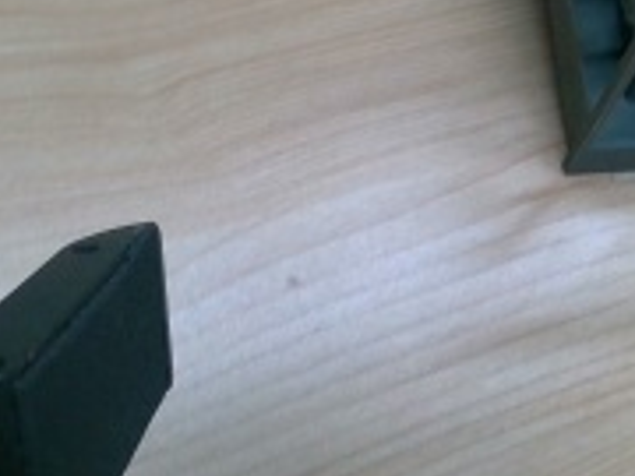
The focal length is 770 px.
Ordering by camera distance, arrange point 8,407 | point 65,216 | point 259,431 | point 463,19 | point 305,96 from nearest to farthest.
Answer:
point 8,407 → point 259,431 → point 65,216 → point 305,96 → point 463,19

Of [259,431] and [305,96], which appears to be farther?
[305,96]

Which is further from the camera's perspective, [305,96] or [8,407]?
[305,96]

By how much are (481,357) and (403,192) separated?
0.052m

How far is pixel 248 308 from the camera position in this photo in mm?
195

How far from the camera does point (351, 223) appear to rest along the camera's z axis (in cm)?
20.9

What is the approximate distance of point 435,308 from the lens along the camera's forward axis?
20.0 cm

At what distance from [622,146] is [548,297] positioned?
0.051 meters

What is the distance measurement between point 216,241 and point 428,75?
0.285 ft

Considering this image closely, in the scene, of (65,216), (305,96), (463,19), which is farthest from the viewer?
(463,19)

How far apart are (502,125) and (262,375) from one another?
0.107m

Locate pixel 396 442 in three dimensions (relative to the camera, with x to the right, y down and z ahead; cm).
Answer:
(1.9, 4.9, 18.2)

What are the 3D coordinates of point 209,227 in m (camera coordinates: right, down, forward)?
(-0.028, -0.003, 0.205)

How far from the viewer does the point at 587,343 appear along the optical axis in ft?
0.652

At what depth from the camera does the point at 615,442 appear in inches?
7.37

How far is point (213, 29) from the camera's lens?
237 millimetres

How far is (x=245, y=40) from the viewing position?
23.7 cm

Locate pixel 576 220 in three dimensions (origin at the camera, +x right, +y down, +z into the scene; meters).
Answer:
(0.075, -0.005, 0.217)

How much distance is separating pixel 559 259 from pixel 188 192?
0.340ft

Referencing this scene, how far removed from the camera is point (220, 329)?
19.2 cm

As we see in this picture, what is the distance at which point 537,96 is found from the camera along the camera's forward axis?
0.238m

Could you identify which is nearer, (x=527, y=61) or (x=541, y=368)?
(x=541, y=368)

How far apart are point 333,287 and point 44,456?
134 millimetres
